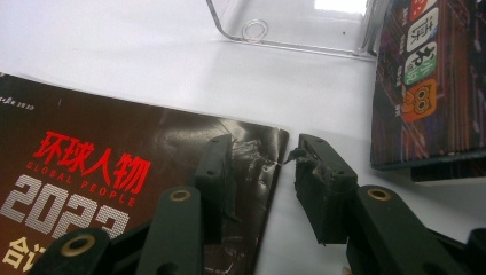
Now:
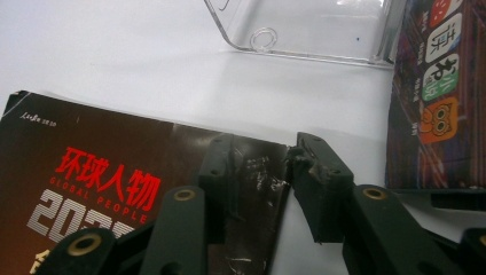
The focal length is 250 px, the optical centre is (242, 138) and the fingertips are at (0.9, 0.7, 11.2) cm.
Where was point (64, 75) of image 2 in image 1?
[44, 58]
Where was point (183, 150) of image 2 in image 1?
[174, 135]
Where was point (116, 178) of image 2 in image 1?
[102, 161]
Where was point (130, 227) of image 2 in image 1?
[117, 210]
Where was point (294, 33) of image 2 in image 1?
[284, 25]
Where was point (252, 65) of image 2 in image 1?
[244, 55]
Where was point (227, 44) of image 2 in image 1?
[219, 33]
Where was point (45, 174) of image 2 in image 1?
[21, 159]
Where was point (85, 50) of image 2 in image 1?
[67, 35]
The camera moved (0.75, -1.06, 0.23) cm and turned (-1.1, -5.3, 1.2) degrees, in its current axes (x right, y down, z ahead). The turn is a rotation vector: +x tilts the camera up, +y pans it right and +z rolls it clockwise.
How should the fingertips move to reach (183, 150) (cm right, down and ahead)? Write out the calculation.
Same point in image 1: (174, 135)
Lens distortion: small
Without the rotation = (174, 135) rotated by (1.1, 5.3, -1.2) degrees = (198, 131)
Parallax in y = 131 − 150 = -19 px
Pixels from centre = 131 − 138 = -7 px
Depth = (focal length × move down − pixels from centre × move ahead) ÷ parallax = (250 × (-1.06) − (-7) × 0.23) ÷ (-19) = (-265 − (-1.61)) ÷ (-19) = -263.39 ÷ (-19) = 13.9 cm
Right of the camera = (x − centre x) × depth ÷ focal length = (183 − 242) × 13.9 ÷ 250 = -3.3 cm
Down from the camera = (y − centre y) × depth ÷ focal length = (150 − 138) × 13.9 ÷ 250 = 0.7 cm
From the fingertips = (right, down, depth) − fingertips = (-3.3, 0.7, 13.9) − (0.9, 0.7, 11.2) = (-4.2, 0.0, 2.7) cm
If I closed now, would that point be between the fingertips? no
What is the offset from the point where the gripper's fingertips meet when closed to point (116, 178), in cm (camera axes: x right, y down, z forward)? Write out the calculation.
Same point in image 1: (102, 161)
Lens distortion: small
Without the rotation = (102, 161) rotated by (1.1, 5.3, -1.2) degrees = (132, 158)
Parallax in y = 158 − 178 = -20 px
Pixels from centre = 158 − 138 = 20 px
Depth = (focal length × move down − pixels from centre × move ahead) ÷ parallax = (250 × (-1.06) − 20 × 0.23) ÷ (-20) = (-265 − 4.6) ÷ (-20) = -269.6 ÷ (-20) = 13.5 cm
Right of the camera = (x − centre x) × depth ÷ focal length = (116 − 242) × 13.5 ÷ 250 = -6.8 cm
Down from the camera = (y − centre y) × depth ÷ focal length = (178 − 138) × 13.5 ÷ 250 = 2.2 cm
From the fingertips = (right, down, depth) − fingertips = (-6.8, 2.2, 13.5) − (0.9, 0.7, 11.2) = (-7.7, 1.5, 2.3) cm
If I closed now, would that point be between the fingertips? no
